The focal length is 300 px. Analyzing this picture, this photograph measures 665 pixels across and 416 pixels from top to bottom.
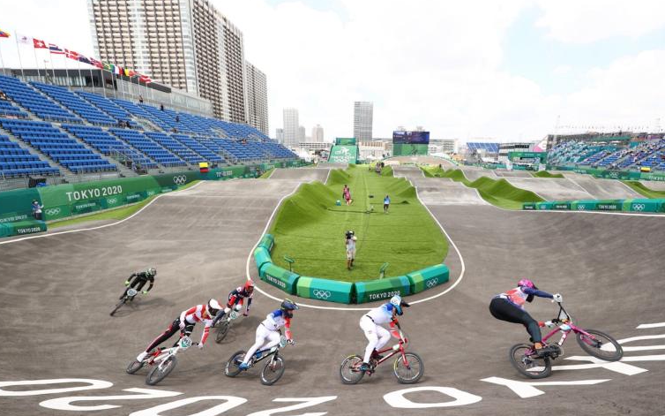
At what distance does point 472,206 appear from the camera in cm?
2986

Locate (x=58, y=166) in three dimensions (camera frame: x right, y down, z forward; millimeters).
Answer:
(-25808, -3977, 31006)

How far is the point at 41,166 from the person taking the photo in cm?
2928

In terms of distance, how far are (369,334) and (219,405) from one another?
3452 millimetres

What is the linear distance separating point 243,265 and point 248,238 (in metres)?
4.64

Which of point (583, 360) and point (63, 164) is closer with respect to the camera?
point (583, 360)

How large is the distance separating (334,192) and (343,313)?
28.4 metres

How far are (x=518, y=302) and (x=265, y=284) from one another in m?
9.93

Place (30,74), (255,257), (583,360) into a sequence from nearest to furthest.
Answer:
1. (583,360)
2. (255,257)
3. (30,74)

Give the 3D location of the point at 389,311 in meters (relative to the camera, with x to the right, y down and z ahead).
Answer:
(1.47, 2.57, 7.50)

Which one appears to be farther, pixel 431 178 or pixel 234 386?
pixel 431 178

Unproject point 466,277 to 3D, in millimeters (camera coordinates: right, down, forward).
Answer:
(6517, 3335, 14061)

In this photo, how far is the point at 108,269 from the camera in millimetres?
15508

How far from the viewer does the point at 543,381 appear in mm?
5900

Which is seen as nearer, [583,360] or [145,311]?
[583,360]

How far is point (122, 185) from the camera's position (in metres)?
30.9

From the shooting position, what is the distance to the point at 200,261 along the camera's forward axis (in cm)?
1638

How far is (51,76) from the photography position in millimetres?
61561

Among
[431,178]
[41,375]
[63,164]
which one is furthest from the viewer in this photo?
[431,178]

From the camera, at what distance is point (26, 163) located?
1128 inches

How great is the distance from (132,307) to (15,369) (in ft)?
12.4

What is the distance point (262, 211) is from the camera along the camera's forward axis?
2450 centimetres

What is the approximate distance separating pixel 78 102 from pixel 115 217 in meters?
34.9
